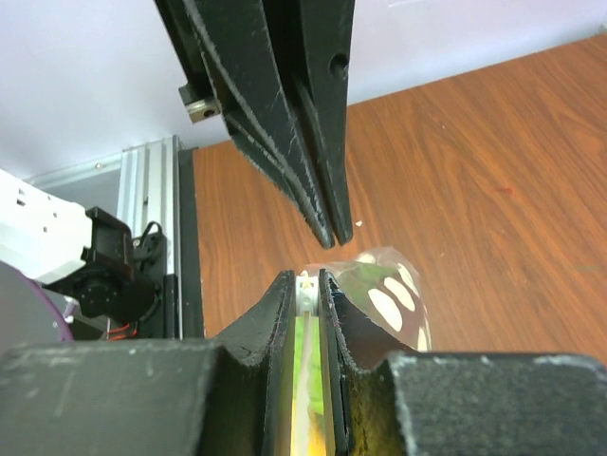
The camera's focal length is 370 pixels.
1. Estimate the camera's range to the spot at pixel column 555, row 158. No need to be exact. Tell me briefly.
Estimated at 486 millimetres.
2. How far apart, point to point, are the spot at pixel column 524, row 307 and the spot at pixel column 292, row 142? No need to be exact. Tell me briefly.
362 millimetres or so.
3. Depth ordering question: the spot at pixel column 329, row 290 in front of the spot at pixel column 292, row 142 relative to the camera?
Yes
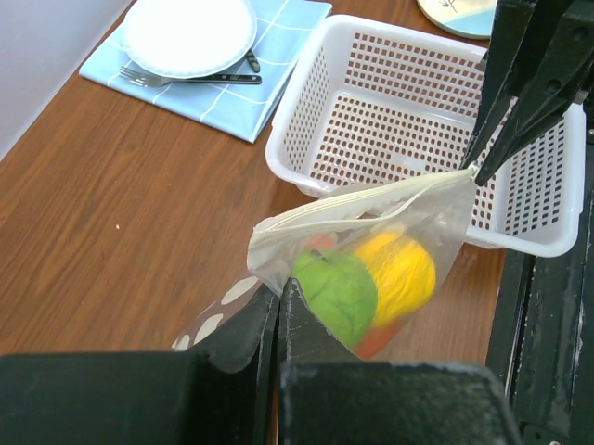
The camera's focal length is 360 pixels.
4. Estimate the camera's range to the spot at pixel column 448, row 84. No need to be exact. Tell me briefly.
Estimated at 502 millimetres.
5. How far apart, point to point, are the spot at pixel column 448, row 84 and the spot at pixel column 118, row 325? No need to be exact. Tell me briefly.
536 millimetres or so.
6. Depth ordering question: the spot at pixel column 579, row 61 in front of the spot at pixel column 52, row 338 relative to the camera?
Yes
